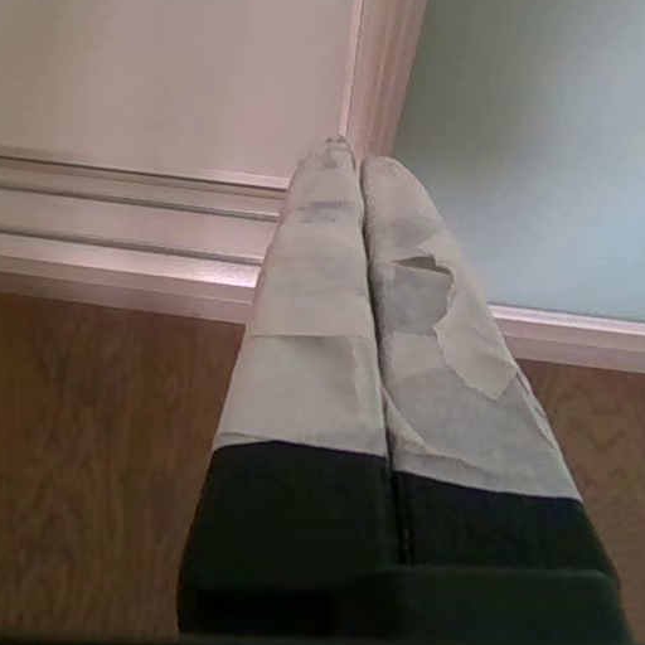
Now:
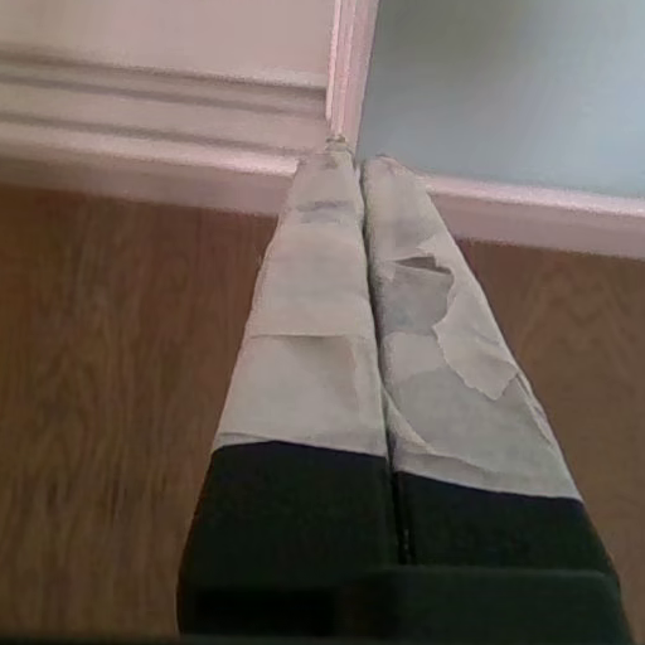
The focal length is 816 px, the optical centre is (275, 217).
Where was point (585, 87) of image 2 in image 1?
[612, 232]
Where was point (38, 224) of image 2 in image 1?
[20, 337]
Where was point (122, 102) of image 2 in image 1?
[109, 209]
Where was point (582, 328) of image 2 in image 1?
[602, 455]
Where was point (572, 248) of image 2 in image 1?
[590, 364]
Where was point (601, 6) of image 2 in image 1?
[636, 167]
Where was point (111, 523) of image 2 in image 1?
out of view
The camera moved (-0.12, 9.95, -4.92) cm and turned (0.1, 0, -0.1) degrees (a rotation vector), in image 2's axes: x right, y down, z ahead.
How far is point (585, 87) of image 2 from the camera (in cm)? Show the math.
Same point in image 1: (612, 232)
Lens distortion: small
With the camera's turn undone = (612, 232) rotated by (-0.1, 0, 0.1) degrees = (612, 234)
Disparity in y = 234 - 87 = 147 px
Pixels from centre = 234 - 217 = 17 px
Depth = (focal length × move down - pixels from centre × move ahead) / disparity = (816 × 9.95 - 17 × (-4.92)) / 147 = (8119.2 - (-83.64)) / 147 = 8202.84 / 147 = 55.8 cm
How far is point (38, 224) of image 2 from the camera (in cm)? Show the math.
Same point in image 1: (20, 337)
Lens distortion: small
With the camera's turn undone = (20, 337) rotated by (-0.1, 0, 0.1) degrees = (20, 338)
Disparity in y = 338 - 224 = 114 px
Pixels from centre = 338 - 217 = 121 px
Depth = (focal length × move down - pixels from centre × move ahead) / disparity = (816 × 9.95 - 121 × (-4.92)) / 114 = (8119.2 - (-595.32)) / 114 = 8714.52 / 114 = 76.4 cm
